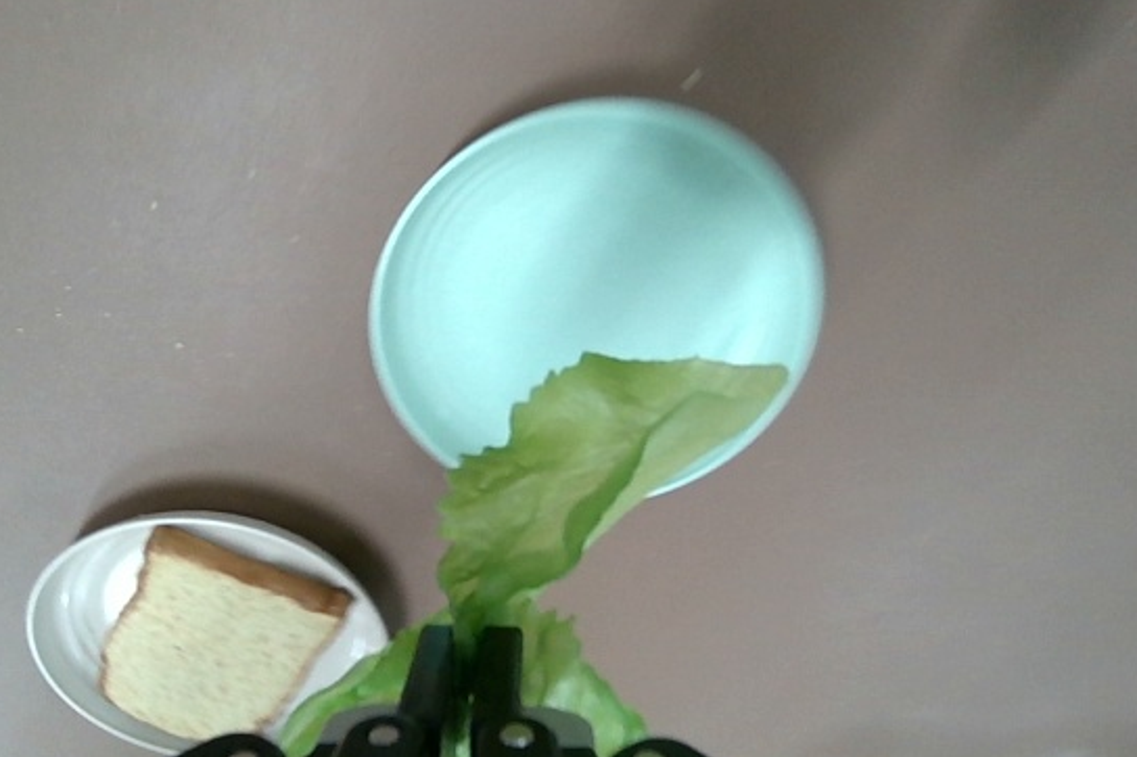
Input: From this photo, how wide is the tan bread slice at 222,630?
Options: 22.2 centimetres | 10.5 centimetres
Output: 10.5 centimetres
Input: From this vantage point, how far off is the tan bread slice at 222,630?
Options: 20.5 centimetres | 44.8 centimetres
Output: 44.8 centimetres
